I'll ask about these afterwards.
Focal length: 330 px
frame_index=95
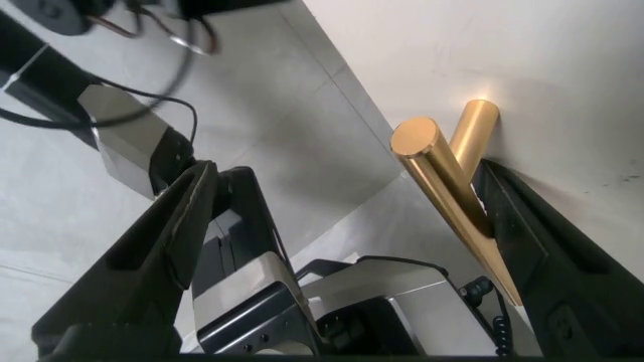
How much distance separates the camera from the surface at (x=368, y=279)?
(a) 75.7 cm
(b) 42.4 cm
(a)
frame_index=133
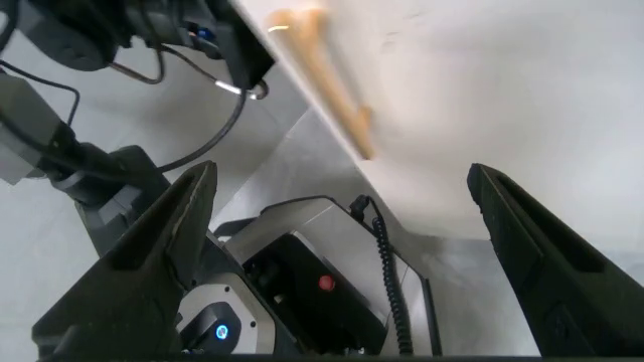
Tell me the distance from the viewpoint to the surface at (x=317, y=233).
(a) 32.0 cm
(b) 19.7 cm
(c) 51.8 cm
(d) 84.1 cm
(d)
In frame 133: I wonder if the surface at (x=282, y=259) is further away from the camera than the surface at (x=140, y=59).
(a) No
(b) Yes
(b)
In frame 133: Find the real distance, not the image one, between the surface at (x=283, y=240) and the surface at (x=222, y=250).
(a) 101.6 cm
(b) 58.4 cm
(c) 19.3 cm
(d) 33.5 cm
(c)
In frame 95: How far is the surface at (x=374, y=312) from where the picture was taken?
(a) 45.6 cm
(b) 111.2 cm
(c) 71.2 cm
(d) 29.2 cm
(c)
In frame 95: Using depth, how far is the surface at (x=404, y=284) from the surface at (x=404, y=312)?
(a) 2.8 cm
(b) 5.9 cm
(b)
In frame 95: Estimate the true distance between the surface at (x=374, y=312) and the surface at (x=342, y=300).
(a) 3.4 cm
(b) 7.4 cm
(b)
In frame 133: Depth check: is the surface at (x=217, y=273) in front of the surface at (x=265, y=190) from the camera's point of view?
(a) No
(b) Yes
(b)
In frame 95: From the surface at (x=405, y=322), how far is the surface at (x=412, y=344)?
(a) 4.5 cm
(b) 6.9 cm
(a)
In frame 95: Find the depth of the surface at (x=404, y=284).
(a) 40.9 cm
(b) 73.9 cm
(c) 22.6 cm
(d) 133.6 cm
(b)
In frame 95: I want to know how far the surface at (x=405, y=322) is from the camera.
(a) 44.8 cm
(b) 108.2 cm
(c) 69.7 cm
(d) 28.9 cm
(c)
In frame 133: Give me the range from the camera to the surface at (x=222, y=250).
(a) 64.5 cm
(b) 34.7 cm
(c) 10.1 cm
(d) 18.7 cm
(a)
